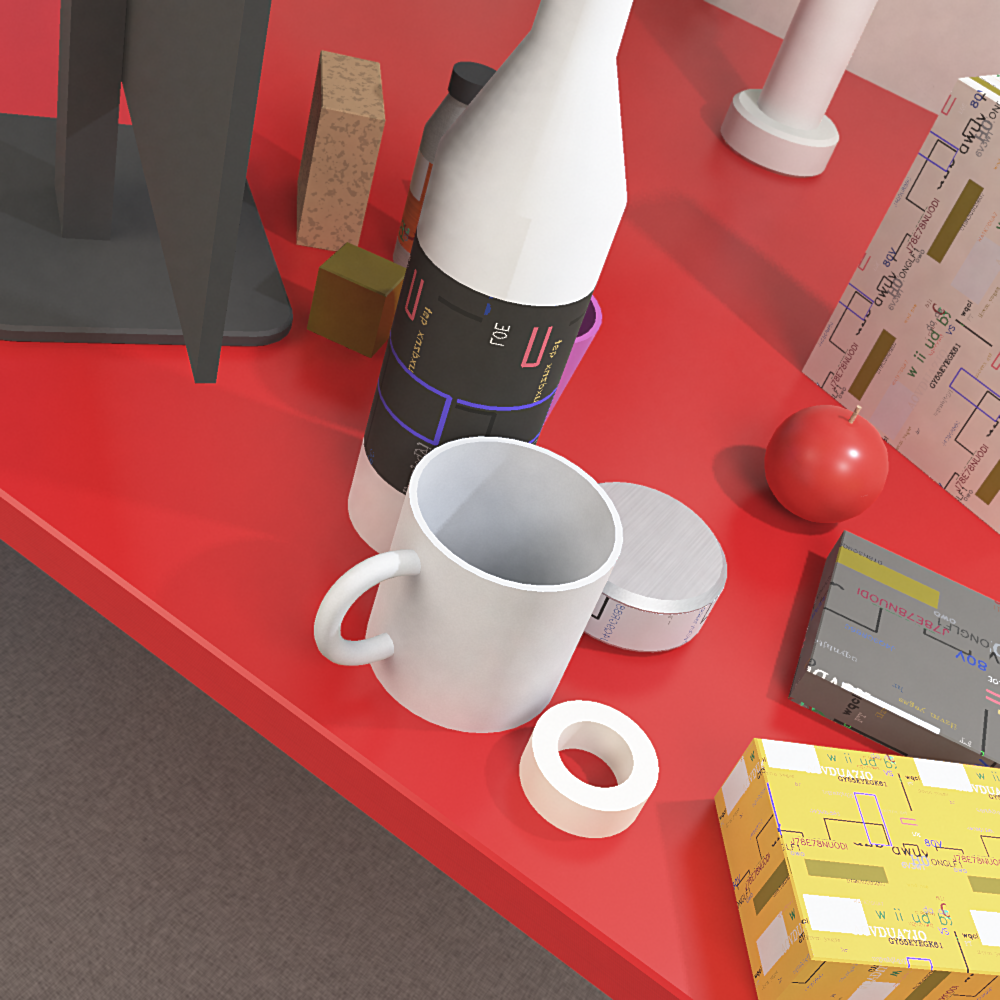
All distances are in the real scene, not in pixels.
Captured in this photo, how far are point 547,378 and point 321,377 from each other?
185mm

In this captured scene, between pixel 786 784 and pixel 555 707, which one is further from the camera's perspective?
pixel 555 707

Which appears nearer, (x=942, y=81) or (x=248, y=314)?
(x=248, y=314)

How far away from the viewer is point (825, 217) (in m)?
0.975

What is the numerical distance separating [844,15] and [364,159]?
1.506ft

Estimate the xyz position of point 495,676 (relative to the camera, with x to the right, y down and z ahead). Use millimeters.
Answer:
(-2, 69, 475)

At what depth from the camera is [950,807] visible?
18.88 inches

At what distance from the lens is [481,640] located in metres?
0.461

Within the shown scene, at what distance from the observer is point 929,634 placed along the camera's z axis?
58.8 centimetres

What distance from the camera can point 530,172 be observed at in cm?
43.5

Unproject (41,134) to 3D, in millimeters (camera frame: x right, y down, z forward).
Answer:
(-276, -220, 730)

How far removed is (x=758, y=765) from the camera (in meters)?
0.472

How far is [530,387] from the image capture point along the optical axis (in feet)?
1.633

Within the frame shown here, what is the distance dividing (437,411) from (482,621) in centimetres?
9.6

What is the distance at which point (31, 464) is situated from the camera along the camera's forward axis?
54.3cm

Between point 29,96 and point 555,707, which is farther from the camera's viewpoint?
point 29,96

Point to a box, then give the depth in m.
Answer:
[339,151], 0.696 m

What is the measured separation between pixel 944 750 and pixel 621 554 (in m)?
0.169
